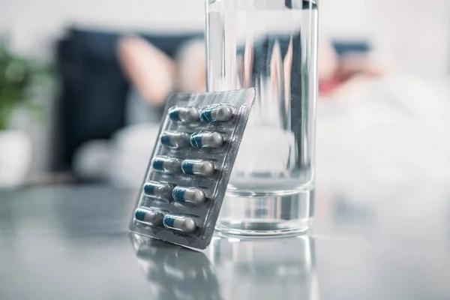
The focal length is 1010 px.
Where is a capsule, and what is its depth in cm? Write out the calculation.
Position in the image: (198, 167)
Edge pixels: (181, 166), (214, 169)
Span in the image = √((214 − 181)² + (169 − 166)²) = 33 px
Actual span ≈ 1.8 cm
Depth = focal length × actual span / span in the image = 1010 × 1.8 / 33 = 55.1 cm
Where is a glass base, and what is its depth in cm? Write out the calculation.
Position in the image: (267, 214)
Edge pixels: (218, 219), (313, 210)
Span in the image = √((313 − 218)² + (219 − 210)²) = 95 px
Actual span ≈ 5.6 cm
Depth = focal length × actual span / span in the image = 1010 × 5.6 / 95 = 59.5 cm
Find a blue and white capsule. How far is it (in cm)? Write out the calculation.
Position in the image: (206, 139)
Edge pixels: (190, 139), (223, 139)
Span in the image = 223 − 190 = 33 px
Actual span ≈ 1.8 cm
Depth = focal length × actual span / span in the image = 1010 × 1.8 / 33 = 55.1 cm
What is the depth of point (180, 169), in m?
0.591
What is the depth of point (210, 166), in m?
0.559
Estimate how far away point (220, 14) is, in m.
0.615
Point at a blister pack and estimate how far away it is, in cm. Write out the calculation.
Position in the image: (191, 166)
Edge pixels: (163, 238), (221, 91)
Span in the image = √((221 − 163)² + (238 − 91)²) = 158 px
Actual span ≈ 9.0 cm
Depth = focal length × actual span / span in the image = 1010 × 9.0 / 158 = 57.5 cm
